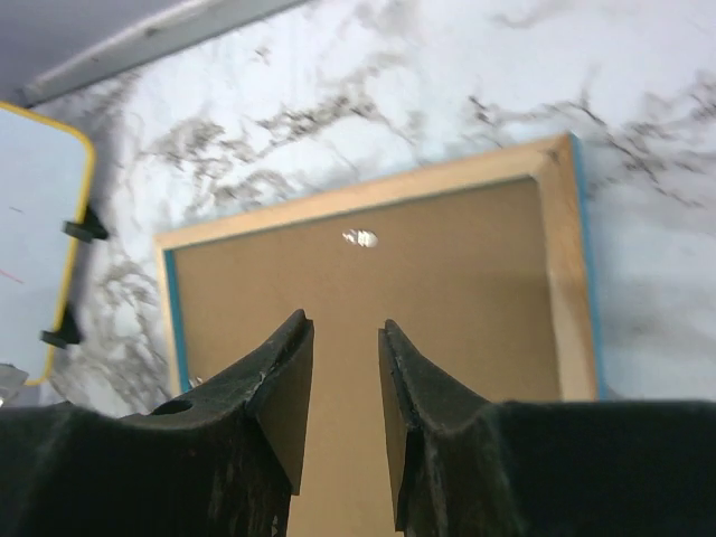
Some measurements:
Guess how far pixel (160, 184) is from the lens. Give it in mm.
approximately 401 mm
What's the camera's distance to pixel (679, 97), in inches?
approximately 6.9 in
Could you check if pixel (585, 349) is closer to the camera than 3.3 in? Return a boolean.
false
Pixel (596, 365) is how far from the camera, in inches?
approximately 7.6 in
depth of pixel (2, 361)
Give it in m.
approximately 0.523 m
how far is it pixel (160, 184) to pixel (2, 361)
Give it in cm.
approximately 33.6 cm
